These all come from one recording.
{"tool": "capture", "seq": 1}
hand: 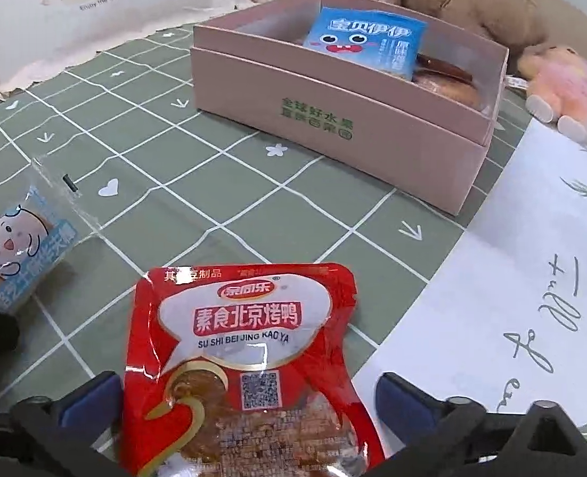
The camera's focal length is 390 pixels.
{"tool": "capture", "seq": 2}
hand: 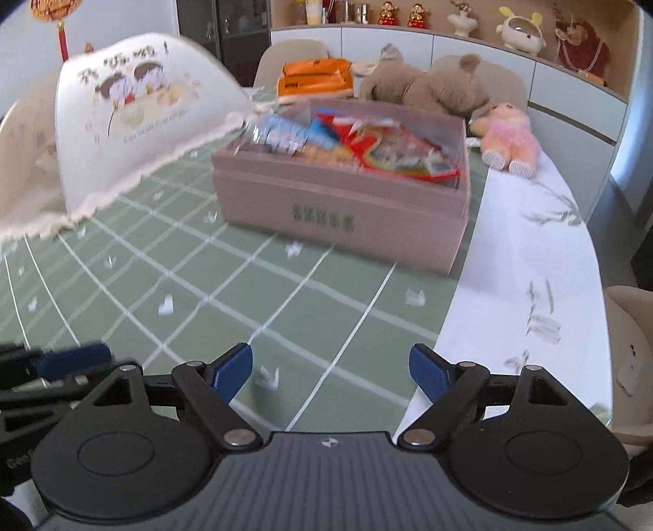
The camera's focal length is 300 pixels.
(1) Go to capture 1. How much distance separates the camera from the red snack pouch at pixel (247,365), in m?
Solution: 0.125 meters.
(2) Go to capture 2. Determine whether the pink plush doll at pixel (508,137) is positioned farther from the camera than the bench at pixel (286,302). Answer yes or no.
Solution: Yes.
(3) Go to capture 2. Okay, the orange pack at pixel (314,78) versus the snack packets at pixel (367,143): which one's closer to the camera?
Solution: The snack packets.
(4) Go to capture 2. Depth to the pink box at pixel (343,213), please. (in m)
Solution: 0.211 meters.
